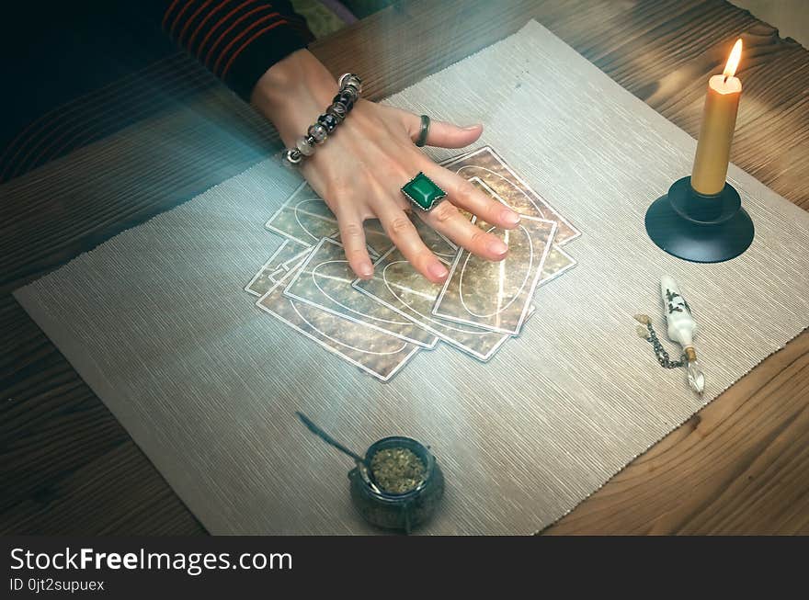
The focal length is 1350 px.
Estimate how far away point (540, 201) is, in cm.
108.2
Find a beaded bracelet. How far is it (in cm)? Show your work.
Position in the image: (327, 118)
Edges: (290, 164), (359, 79)
Apparent size = √((359 - 290)² + (164 - 79)²) = 109 px
Physical size ≈ 8.7 cm
Depth = focal length × physical size / apparent size = 1350 × 8.7 / 109 = 107.8 cm
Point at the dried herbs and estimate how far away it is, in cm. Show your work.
Position in the image: (397, 469)
Edges: (370, 463), (423, 476)
Apparent size = √((423 - 370)² + (476 - 463)²) = 55 px
Physical size ≈ 3.6 cm
Depth = focal length × physical size / apparent size = 1350 × 3.6 / 55 = 88.4 cm
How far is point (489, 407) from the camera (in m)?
0.964
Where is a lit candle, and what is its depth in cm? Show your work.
Position in the image: (717, 127)
Edges: (704, 193), (739, 39)
Apparent size = √((739 - 704)² + (193 - 39)²) = 158 px
Physical size ≈ 11.5 cm
Depth = focal length × physical size / apparent size = 1350 × 11.5 / 158 = 98.3 cm
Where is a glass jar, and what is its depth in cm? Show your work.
Position in the image: (397, 503)
Edges: (354, 503), (443, 475)
Apparent size = √((443 - 354)² + (503 - 475)²) = 93 px
Physical size ≈ 6.2 cm
Depth = focal length × physical size / apparent size = 1350 × 6.2 / 93 = 90.0 cm
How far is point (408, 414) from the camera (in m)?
0.963
